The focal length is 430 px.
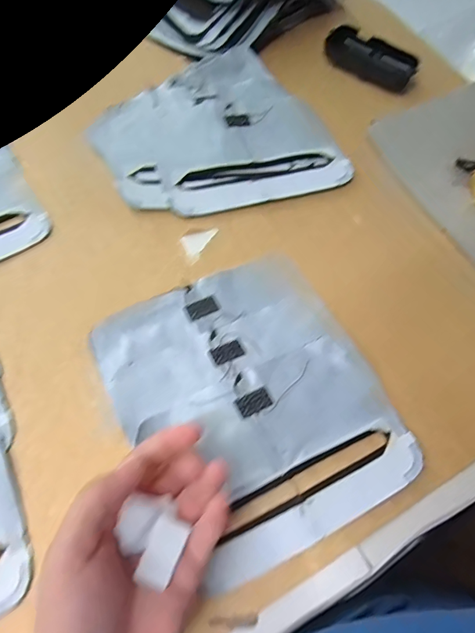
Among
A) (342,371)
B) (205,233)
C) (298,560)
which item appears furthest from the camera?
(205,233)

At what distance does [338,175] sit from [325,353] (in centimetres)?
20.1

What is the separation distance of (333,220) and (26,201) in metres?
0.30

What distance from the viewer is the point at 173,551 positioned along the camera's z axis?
24.0 cm

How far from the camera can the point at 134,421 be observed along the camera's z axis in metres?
0.32

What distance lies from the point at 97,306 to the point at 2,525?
0.18 metres

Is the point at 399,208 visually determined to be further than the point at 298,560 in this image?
Yes

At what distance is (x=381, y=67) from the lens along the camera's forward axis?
0.52m

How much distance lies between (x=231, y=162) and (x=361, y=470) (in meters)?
0.32

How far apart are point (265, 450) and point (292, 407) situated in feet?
0.13

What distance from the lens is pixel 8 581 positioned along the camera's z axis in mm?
275

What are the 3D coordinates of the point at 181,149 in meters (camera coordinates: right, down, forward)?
(-0.057, -0.171, 0.435)

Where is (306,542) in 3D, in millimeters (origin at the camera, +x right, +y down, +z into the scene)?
(48, 158, 298)

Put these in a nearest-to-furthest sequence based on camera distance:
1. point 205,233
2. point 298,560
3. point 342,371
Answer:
point 298,560, point 342,371, point 205,233

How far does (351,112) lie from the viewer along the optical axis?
0.51 metres

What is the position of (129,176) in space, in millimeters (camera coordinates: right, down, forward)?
(-107, -138, 421)

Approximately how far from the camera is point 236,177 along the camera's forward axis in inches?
17.10

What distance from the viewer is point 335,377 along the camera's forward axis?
1.152 ft

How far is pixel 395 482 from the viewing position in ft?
1.04

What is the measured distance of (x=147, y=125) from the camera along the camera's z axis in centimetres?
45.0

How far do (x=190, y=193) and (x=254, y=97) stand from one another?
147 mm

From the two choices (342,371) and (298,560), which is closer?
(298,560)

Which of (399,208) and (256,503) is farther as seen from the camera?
(399,208)
